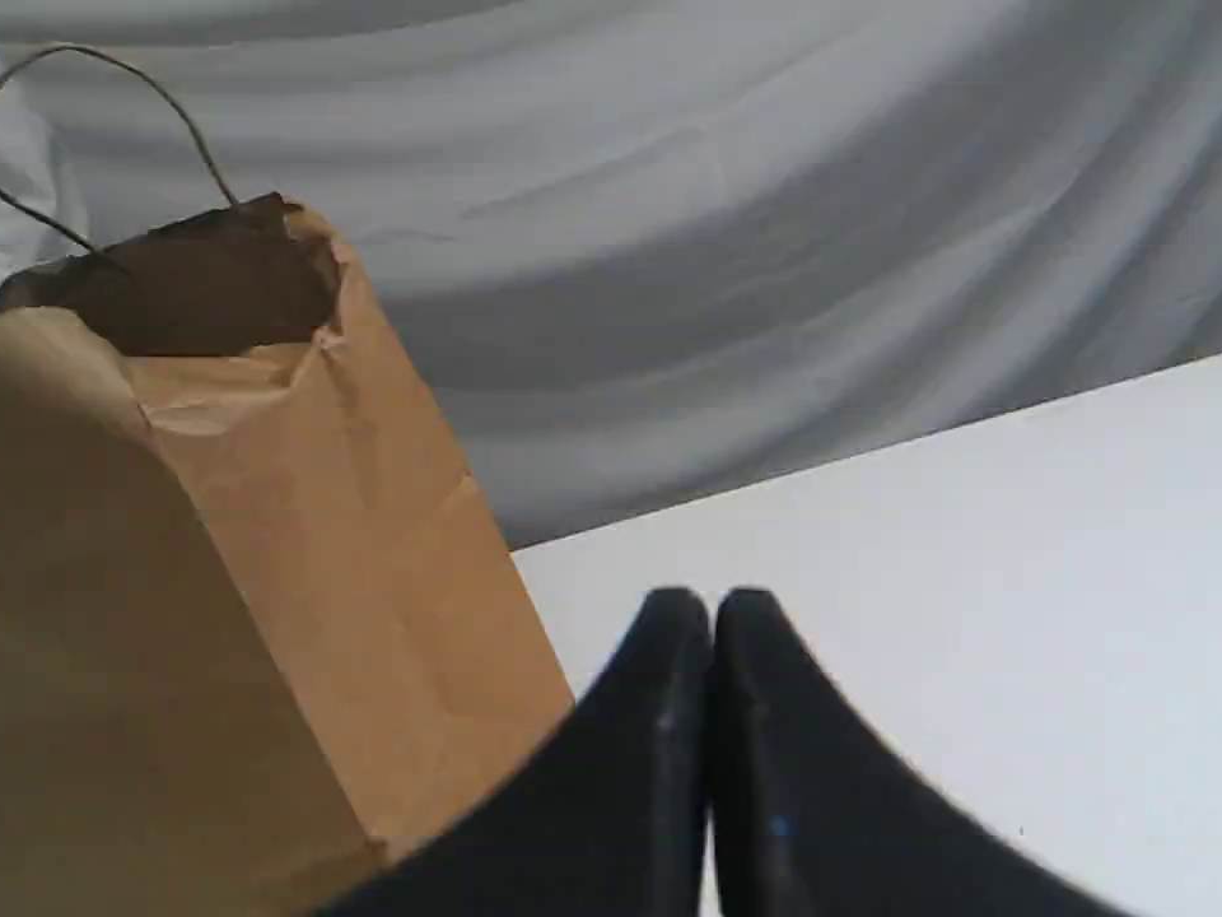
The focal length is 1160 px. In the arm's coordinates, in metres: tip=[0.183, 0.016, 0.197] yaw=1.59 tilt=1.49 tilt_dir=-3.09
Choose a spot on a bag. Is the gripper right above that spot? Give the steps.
Bag: at (200, 575)
Where the gripper would land: below the image
Offset right in the image ≈ -0.174 m
Offset up in the image ≈ 0.190 m
Image right, in the arm's axes = (cos(yaw), sin(yaw)) = (cos(1.59), sin(1.59)) = (-0.019, 1.000)
Image up, in the arm's axes = (-sin(yaw), cos(yaw)) = (-1.000, -0.019)
Move = offset right · image right + offset up · image up = -0.174 · (-0.019, 1.000) + 0.190 · (-1.000, -0.019) = (-0.187, -0.178) m
New position = tip + move = (0.183, 0.016) + (-0.187, -0.178) = (-0.004, -0.162) m
Distance to move = √((-0.187)² + (-0.178)²) = 0.258 m
Lined up (within 0.02 m)? 0.258 ≥ 0.02, so no
